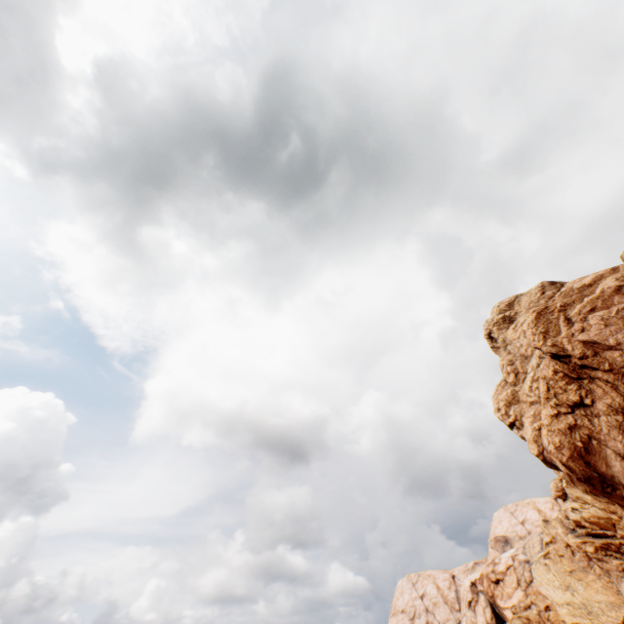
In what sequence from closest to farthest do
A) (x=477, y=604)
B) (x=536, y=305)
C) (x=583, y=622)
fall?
(x=536, y=305)
(x=583, y=622)
(x=477, y=604)

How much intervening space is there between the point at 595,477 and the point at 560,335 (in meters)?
7.73

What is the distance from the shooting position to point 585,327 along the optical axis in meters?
17.6

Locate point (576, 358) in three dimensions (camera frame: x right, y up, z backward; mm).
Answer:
(15033, -2630, -17719)

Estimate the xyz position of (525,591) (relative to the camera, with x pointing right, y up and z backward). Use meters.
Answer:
(45.96, -60.27, -67.31)

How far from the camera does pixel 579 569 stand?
169 feet

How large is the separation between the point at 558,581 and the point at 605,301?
215ft

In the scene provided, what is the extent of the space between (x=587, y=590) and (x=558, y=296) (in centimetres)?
6103

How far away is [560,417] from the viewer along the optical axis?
60.0ft

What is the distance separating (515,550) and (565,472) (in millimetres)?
82745

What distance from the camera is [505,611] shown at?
68.2 meters

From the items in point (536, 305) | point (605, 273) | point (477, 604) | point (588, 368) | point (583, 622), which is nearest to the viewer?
point (588, 368)

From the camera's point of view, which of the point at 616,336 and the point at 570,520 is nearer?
the point at 616,336

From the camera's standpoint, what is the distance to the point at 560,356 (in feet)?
60.5

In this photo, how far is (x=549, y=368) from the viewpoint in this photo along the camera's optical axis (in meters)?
19.2

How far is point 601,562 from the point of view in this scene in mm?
46125

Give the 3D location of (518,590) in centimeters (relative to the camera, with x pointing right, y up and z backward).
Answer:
(4532, -6117, -6856)

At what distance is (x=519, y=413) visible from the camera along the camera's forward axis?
74.9ft

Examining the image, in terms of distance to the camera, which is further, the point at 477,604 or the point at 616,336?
the point at 477,604

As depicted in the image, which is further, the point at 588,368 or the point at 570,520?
the point at 570,520

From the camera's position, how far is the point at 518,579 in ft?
230

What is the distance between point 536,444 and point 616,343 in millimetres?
7941

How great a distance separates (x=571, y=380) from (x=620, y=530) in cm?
4558
